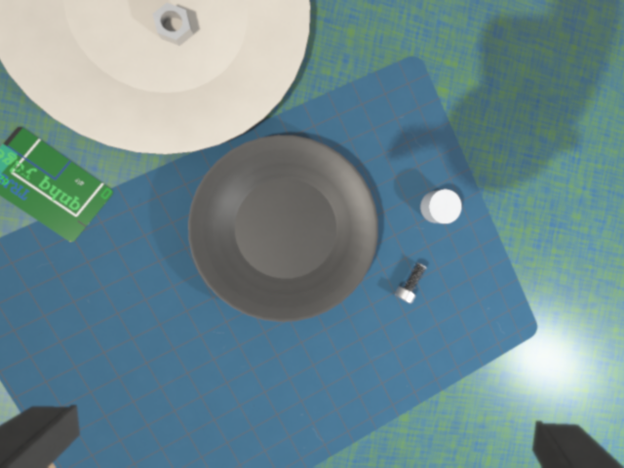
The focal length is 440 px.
[request] What move do the gripper fingers need, in their own frame, to reach the plate near (148, 75), in cm?
[reply] Left 16.9 centimeters, up 11.4 centimeters and forward 30.0 centimeters
[request] Which of the nut near (167, 15) and the cap near (441, 207) is closer to the fingertips?
[reply] The cap
[request] What distance lies between the plate near (283, 228) and the tips of the gripper, in cm?
[reply] Approx. 31.0 centimeters
[request] Up or down from the gripper's aim in the wrist cam: how far to the card near (44, 184), in cm?
[reply] Up 2.6 centimeters
